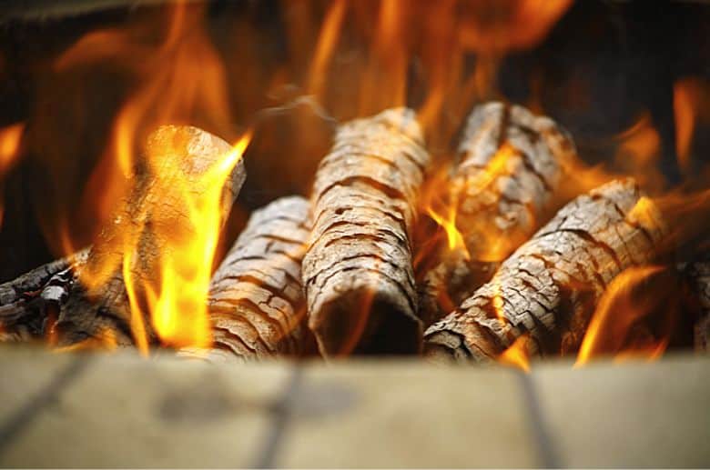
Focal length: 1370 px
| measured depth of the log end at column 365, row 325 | 0.93 meters. |
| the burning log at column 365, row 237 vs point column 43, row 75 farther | Point column 43, row 75. |
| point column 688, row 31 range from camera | 1.34 meters. |
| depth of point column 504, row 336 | 1.00 meters. |
